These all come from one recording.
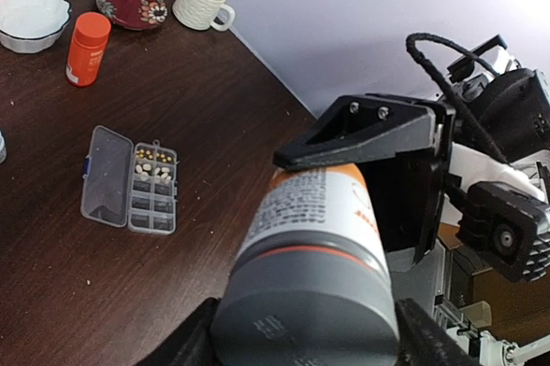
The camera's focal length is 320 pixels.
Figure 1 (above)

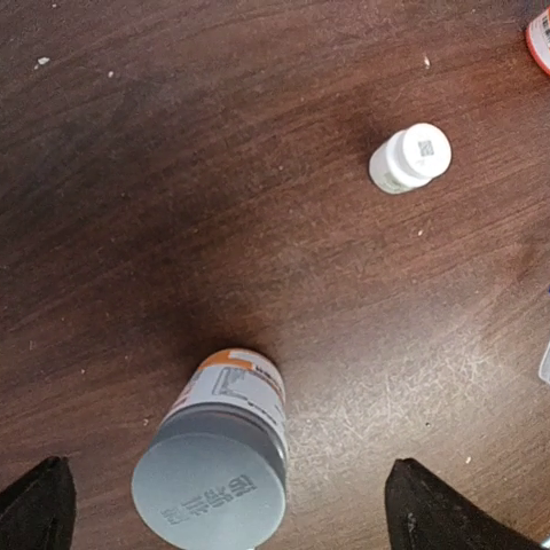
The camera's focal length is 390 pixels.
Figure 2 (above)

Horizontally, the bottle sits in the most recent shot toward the right.
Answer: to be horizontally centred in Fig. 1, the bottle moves right.
